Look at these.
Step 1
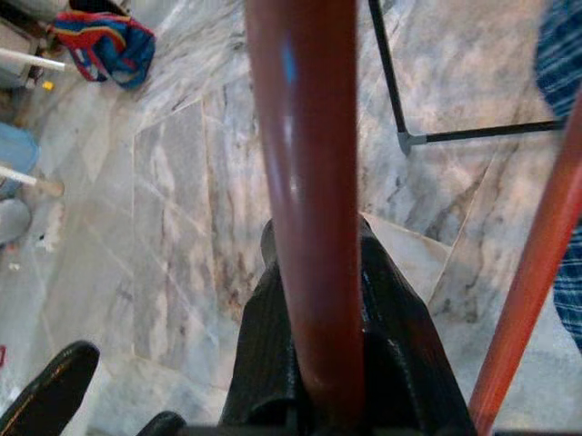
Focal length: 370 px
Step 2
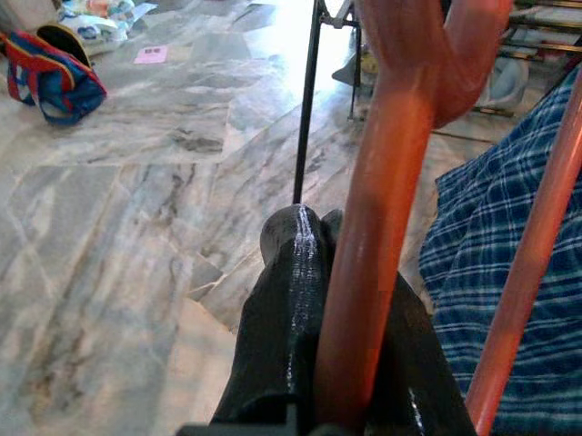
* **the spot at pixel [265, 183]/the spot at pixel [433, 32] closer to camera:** the spot at pixel [433, 32]
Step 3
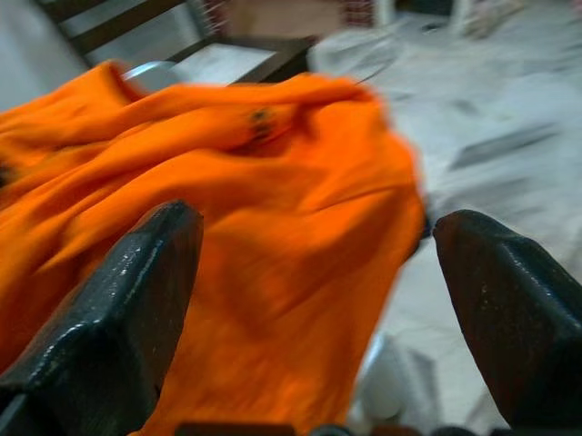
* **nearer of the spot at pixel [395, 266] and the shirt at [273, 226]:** the shirt at [273, 226]
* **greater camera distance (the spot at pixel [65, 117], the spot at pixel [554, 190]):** the spot at pixel [554, 190]
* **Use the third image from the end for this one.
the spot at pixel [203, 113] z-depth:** 112.3 cm
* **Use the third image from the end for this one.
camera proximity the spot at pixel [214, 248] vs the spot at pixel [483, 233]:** the spot at pixel [483, 233]
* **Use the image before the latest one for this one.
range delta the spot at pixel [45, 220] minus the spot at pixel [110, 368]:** 24.0 cm
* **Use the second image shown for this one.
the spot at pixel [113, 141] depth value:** 121.6 cm
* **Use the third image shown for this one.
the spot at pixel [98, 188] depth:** 15.0 cm
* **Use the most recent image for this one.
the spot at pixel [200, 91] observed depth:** 24.9 cm
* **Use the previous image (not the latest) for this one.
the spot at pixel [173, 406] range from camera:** 74.2 cm
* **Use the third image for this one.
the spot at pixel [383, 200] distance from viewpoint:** 18.5 cm
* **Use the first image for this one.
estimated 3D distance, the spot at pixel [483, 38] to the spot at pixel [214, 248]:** 81.0 cm
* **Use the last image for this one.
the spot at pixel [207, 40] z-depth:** 104.8 cm
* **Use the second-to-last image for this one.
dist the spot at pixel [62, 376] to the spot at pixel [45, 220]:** 45.8 cm
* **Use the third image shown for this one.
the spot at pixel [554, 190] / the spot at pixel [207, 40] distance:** 102.6 cm
